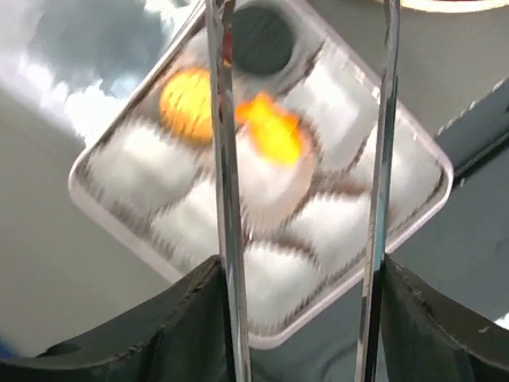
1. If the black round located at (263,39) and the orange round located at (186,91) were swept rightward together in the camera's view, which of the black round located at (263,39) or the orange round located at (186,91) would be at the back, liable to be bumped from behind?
The orange round.
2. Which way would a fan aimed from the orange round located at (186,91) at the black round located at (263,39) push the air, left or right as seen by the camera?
Right.
